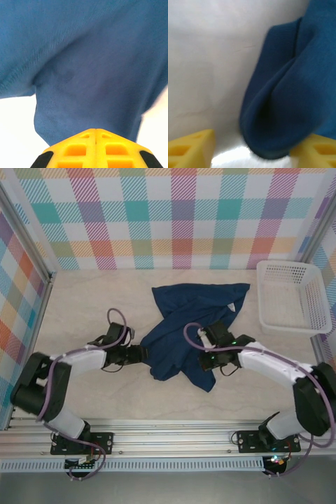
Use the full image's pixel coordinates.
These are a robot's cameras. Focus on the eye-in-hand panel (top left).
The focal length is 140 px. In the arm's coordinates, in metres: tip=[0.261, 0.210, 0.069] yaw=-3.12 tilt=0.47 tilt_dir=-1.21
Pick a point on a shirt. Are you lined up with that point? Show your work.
Shirt: at (88, 70)
Going straight down, the gripper lands at: (103, 116)
Error right in the image ≈ -0.016 m
Error up in the image ≈ 0.049 m
Image right, in the arm's axes = (cos(yaw), sin(yaw)) = (cos(-3.12), sin(-3.12)) = (-1.000, -0.022)
Image up, in the arm's axes = (-sin(yaw), cos(yaw)) = (0.022, -1.000)
Move = error right × image right + error up × image up = -0.016 × (-1.000, -0.022) + 0.049 × (0.022, -1.000) = (0.017, -0.049) m
Goal = tip + move = (0.261, 0.210) + (0.017, -0.049) = (0.278, 0.161) m
Length of the move = √(0.017² + (-0.049)²) = 0.052 m
Lined up (within 0.02 m)? 0.052 ≥ 0.02, so no
